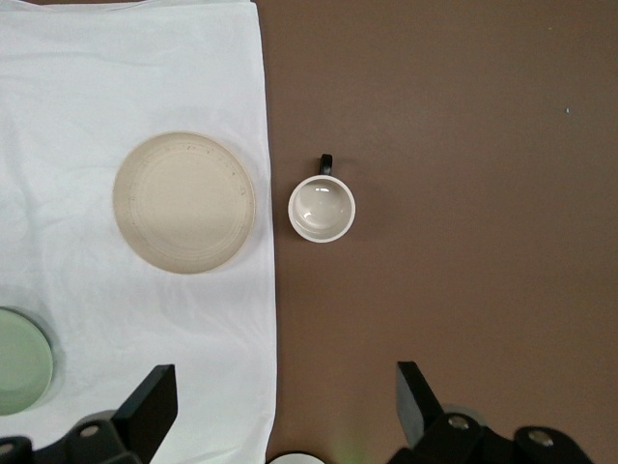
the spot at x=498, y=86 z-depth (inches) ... 22.9
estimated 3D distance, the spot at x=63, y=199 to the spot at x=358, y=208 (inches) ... 19.2
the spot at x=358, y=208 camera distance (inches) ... 24.2
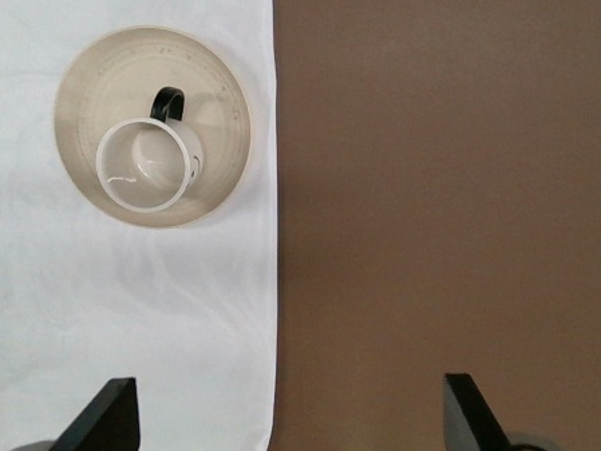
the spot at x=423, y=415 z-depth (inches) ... 26.2
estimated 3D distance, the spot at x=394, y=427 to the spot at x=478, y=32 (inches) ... 19.4
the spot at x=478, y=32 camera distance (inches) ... 21.7
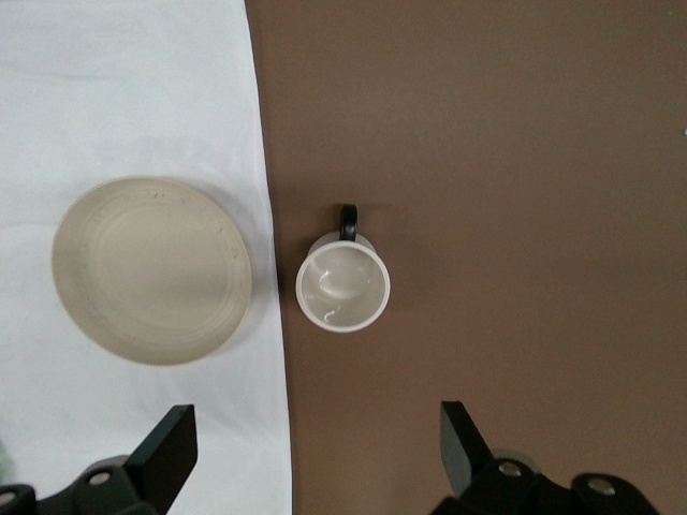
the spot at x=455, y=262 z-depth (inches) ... 19.8
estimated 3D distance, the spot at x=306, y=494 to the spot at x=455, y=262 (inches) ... 15.2
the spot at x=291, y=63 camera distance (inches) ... 17.5
